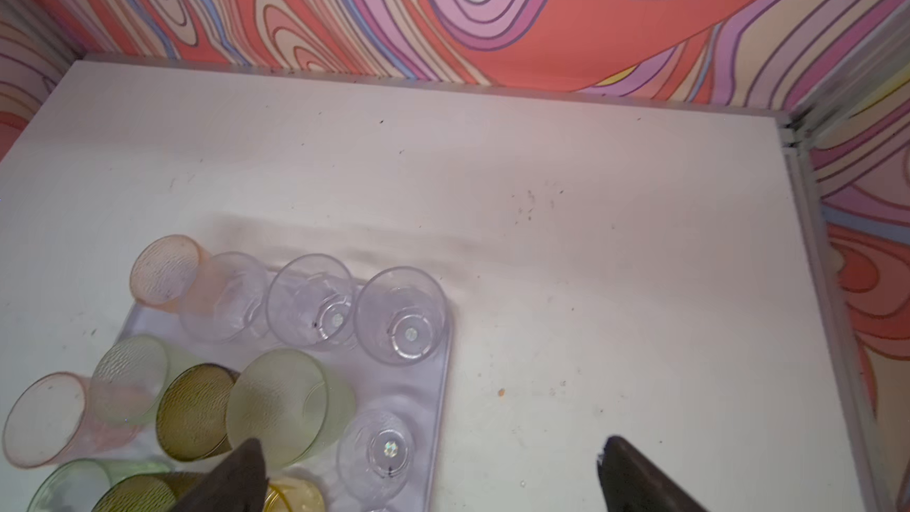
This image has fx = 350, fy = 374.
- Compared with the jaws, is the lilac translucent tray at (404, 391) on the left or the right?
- Left.
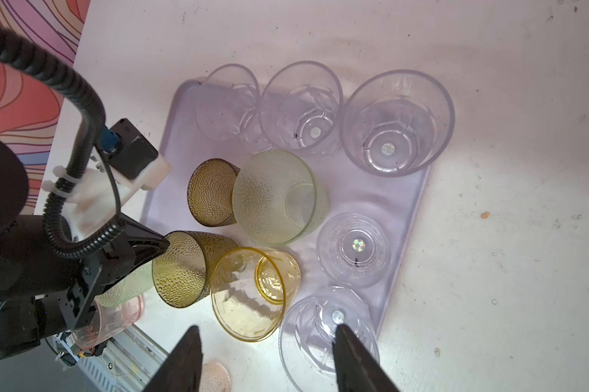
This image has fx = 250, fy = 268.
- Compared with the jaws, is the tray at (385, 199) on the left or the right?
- Right.
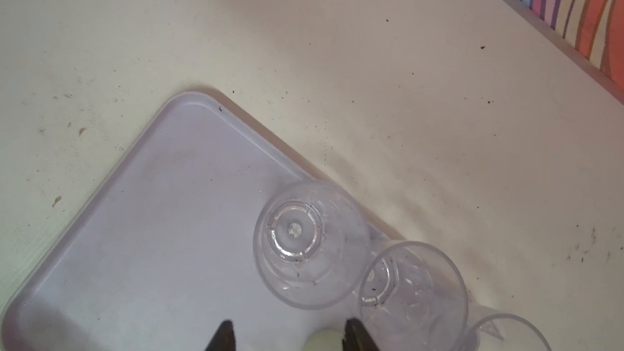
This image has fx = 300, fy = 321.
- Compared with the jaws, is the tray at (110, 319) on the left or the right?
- Left.
